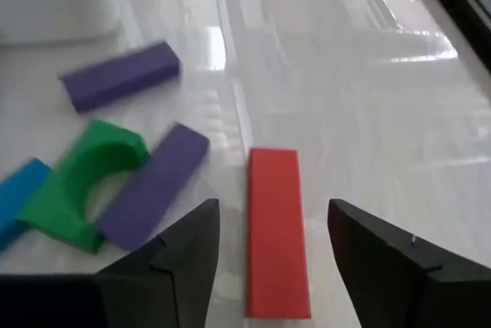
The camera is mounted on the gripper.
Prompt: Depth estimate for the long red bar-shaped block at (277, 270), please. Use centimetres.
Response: The long red bar-shaped block at (277, 270) sits about 14.9 centimetres away.

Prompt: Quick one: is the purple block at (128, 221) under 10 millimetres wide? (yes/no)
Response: No

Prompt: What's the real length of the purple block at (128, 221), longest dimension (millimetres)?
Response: I make the purple block at (128, 221) about 77 millimetres.

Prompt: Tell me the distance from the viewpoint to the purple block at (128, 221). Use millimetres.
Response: I'd estimate 152 millimetres.

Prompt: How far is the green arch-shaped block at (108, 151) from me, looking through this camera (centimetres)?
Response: About 15.9 centimetres from the camera.

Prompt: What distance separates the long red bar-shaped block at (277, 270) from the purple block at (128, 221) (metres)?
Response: Just about 0.079 metres.

